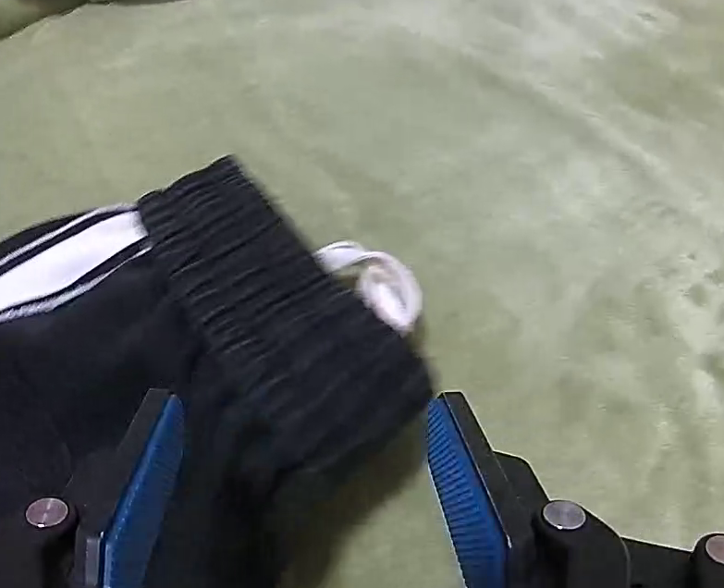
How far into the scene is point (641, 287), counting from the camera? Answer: Around 23.5 centimeters
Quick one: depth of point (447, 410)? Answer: Around 11.5 centimeters
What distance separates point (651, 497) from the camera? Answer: Around 18.1 centimeters
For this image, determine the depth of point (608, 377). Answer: Around 21.3 centimeters
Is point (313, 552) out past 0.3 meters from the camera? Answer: No
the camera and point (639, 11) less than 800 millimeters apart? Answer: Yes
